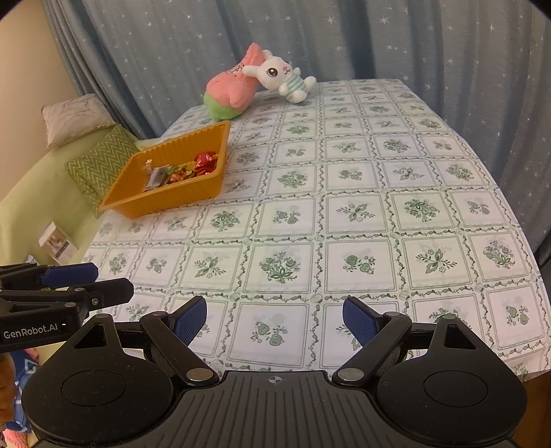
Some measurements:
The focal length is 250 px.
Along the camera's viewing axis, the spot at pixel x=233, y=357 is 0.262 m out.
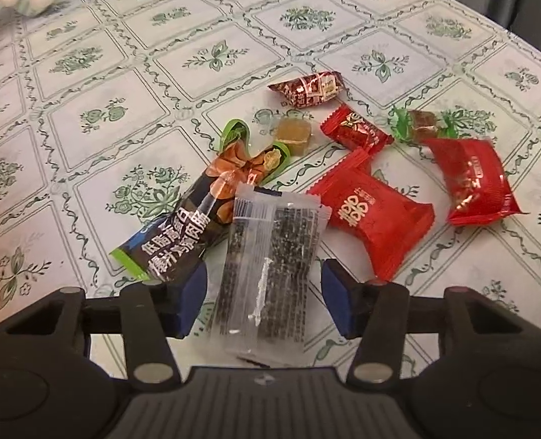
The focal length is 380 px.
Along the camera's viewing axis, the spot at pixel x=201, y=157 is 0.227 m out.
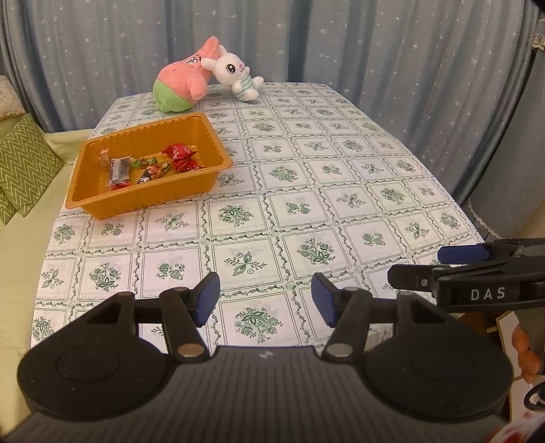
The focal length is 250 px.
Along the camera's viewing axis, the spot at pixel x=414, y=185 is 0.481 m out.
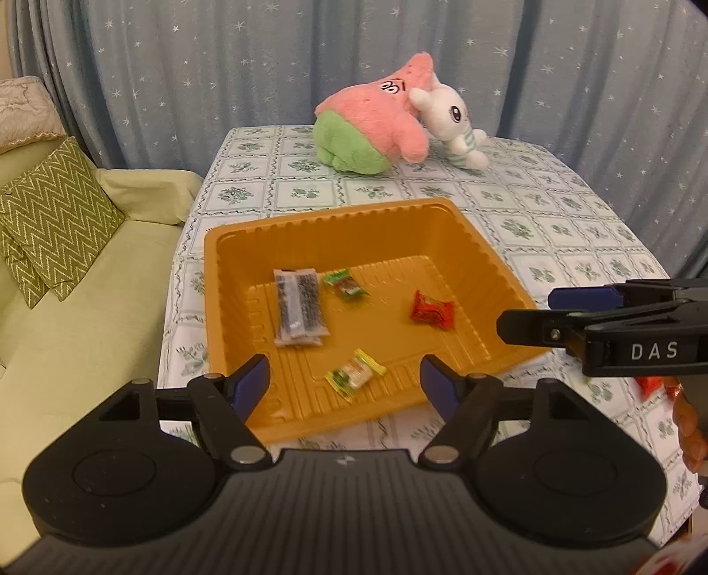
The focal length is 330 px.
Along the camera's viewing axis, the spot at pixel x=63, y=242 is 0.682 m out.
